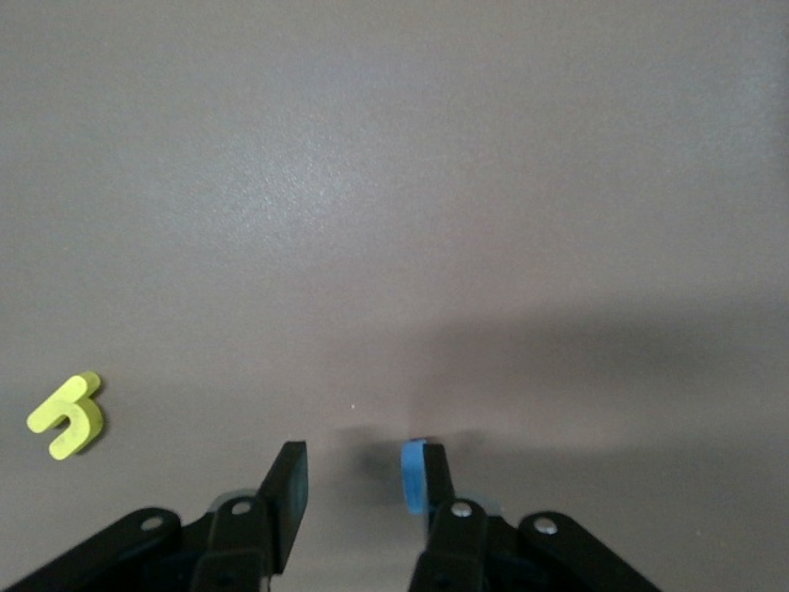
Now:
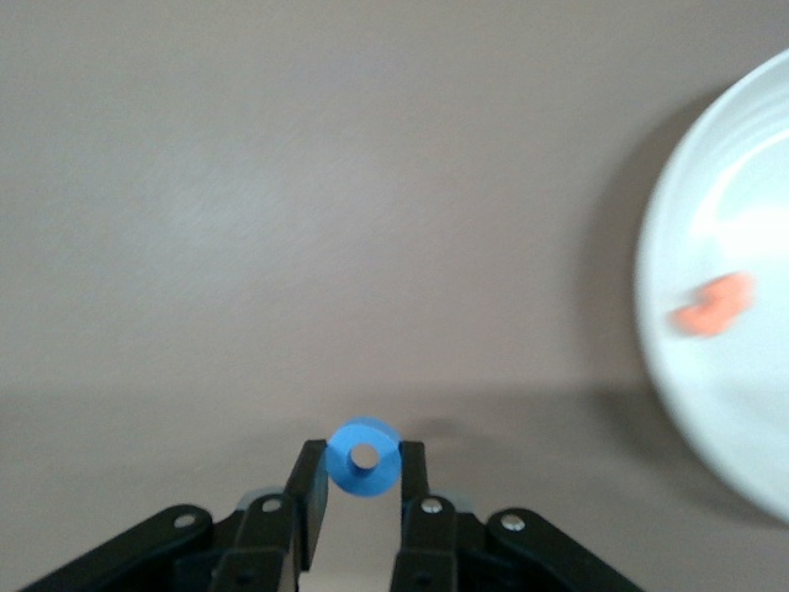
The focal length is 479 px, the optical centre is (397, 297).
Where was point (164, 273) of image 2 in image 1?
[275, 182]
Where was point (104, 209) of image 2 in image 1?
[191, 120]
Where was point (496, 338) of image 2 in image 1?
[703, 188]
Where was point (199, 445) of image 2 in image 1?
[351, 377]
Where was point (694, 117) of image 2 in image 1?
out of view
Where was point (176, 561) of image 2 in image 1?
on the gripper
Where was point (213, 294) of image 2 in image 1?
[337, 196]
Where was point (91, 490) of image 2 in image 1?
[239, 444]
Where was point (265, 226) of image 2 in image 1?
[386, 102]
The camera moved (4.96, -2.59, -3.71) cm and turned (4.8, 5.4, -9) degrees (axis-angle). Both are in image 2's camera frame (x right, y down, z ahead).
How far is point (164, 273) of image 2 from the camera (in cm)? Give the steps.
In image 1: (275, 182)
Lens distortion: small
Without the rotation = (275, 182) rotated by (-4.8, -5.4, 9) degrees = (245, 200)
Parallax in x = 245 - 164 = 81 px
Pixels from centre = 245 - 397 = -152 px
Depth = (focal length × move right - pixels from centre × move ahead) / parallax = (479 × 4.96 - (-152) × (-3.71)) / 81 = (2375.84 - 563.92) / 81 = 1811.92 / 81 = 22.4 cm
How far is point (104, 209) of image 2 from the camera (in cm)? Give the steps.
In image 1: (191, 120)
Lens distortion: small
Without the rotation = (191, 120) rotated by (-4.8, -5.4, 9) degrees = (171, 124)
Parallax in y = 124 - 209 = -85 px
Pixels from centre = 124 - 297 = -173 px
Depth = (focal length × move down - pixels from centre × move ahead) / parallax = (479 × (-2.59) - (-173) × (-3.71)) / (-85) = (-1240.61 - 641.83) / (-85) = -1882.44 / (-85) = 22.1 cm
